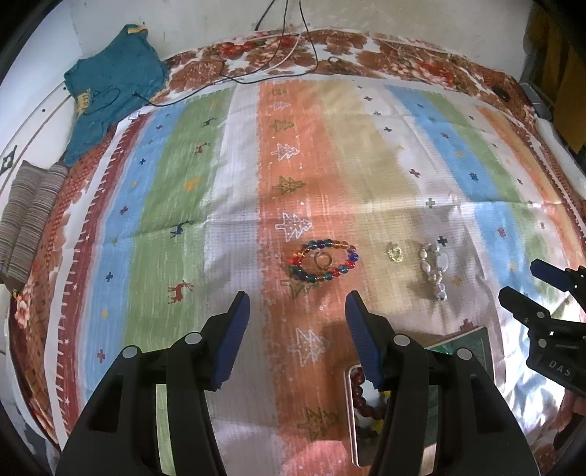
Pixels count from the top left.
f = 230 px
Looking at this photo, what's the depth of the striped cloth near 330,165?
Roughly 12.3 inches
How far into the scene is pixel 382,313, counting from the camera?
Roughly 8.6 inches
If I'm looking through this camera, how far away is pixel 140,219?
Roughly 10.9 inches
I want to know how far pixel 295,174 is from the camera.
Roughly 12.0 inches
